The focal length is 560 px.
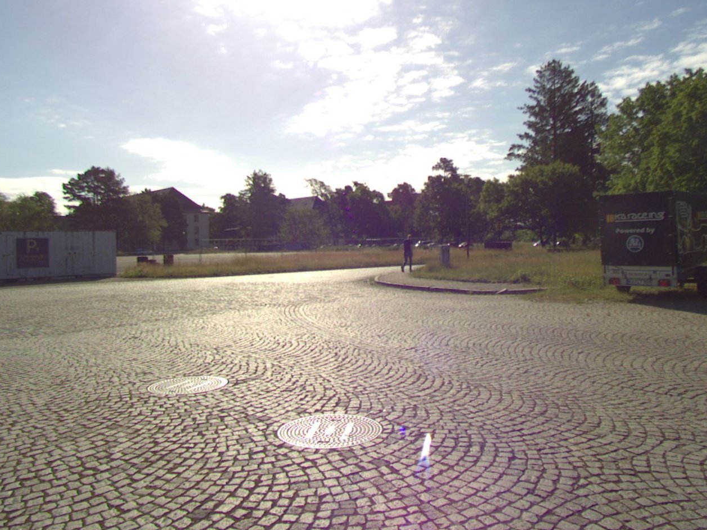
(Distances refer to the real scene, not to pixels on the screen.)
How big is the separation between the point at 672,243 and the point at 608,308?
2.78 m

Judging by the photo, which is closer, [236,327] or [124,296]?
[236,327]

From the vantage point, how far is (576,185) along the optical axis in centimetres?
6789

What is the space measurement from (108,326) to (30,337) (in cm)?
128

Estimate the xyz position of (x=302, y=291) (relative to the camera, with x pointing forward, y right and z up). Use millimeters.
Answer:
(16757, -1510, -747)

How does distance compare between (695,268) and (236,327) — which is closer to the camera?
(236,327)

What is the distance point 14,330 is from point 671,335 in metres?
10.5

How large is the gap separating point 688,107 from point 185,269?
27491 mm

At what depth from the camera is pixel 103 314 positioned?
1200 centimetres

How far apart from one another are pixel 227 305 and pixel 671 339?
9.19 meters

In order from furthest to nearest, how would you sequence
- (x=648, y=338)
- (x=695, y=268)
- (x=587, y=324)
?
(x=695, y=268) → (x=587, y=324) → (x=648, y=338)

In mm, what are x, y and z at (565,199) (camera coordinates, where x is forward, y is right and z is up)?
(69017, 26243, 7903)

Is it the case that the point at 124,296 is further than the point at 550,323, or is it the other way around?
the point at 124,296

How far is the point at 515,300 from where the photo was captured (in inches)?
471

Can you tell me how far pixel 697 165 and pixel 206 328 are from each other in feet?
85.7

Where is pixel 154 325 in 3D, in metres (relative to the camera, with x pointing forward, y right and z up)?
(9.92, -3.51, -1.03)

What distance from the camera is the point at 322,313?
1129 cm

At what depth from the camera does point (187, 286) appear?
19.9 metres

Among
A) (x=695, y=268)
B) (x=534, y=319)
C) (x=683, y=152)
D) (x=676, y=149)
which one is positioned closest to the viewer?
(x=534, y=319)

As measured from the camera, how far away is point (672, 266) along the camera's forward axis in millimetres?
11901

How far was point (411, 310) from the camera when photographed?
11025 millimetres

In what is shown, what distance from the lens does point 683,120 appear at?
90.3ft

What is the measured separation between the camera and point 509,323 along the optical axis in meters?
9.02
